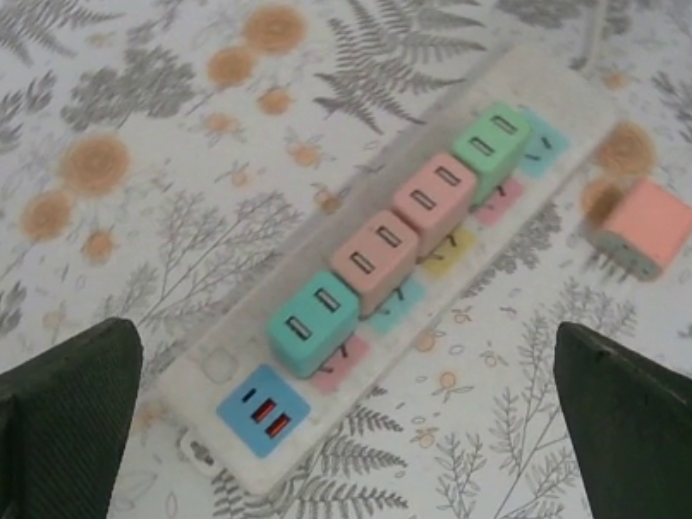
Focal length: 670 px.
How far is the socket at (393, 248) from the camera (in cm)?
38.1
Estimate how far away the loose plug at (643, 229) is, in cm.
37.4
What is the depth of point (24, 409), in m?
0.10
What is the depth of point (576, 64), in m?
0.44
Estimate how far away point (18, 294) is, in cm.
37.7
